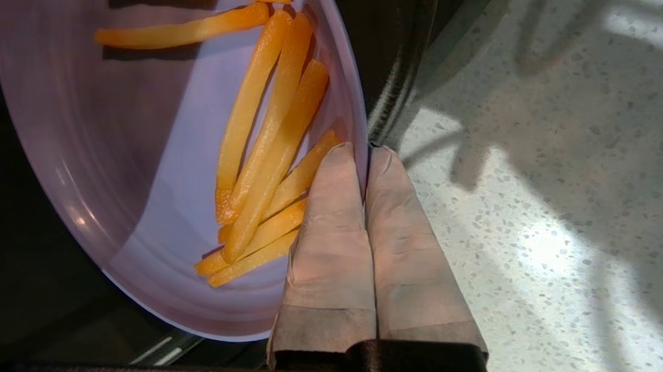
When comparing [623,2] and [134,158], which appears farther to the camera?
[134,158]

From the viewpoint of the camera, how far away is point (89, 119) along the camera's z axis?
0.680 ft

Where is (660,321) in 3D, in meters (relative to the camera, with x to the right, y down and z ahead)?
(0.152, 0.063, 0.179)

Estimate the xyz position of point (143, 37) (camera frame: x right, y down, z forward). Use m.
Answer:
(-0.093, -0.073, 0.184)

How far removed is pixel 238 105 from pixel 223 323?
0.10 m

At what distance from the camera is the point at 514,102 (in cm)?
18.5

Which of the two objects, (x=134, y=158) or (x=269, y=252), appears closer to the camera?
(x=269, y=252)

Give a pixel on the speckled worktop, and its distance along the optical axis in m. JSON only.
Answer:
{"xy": [536, 200], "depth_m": 0.194}

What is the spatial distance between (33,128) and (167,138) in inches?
2.81

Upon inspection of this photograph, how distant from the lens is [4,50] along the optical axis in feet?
0.58

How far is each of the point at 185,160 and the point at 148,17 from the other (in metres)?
0.07

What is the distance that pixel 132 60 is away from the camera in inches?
7.65

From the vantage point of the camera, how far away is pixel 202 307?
0.637 ft

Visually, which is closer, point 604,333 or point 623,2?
point 623,2

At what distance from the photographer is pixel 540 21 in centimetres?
16.8

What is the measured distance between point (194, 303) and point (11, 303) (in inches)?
4.96

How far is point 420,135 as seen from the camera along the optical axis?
0.718 feet

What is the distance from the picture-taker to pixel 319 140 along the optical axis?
153mm
